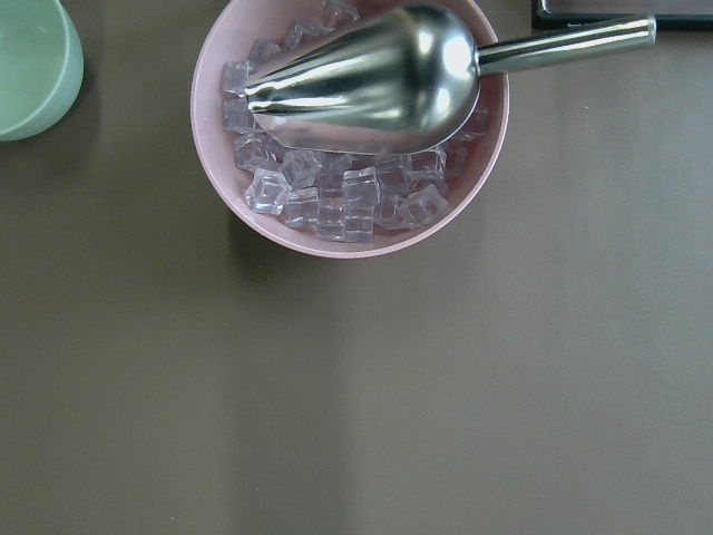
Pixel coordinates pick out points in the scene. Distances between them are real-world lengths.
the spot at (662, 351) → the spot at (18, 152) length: 54.1 centimeters.
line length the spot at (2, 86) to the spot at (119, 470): 33.3 centimeters.
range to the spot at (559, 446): 38.8 centimeters.
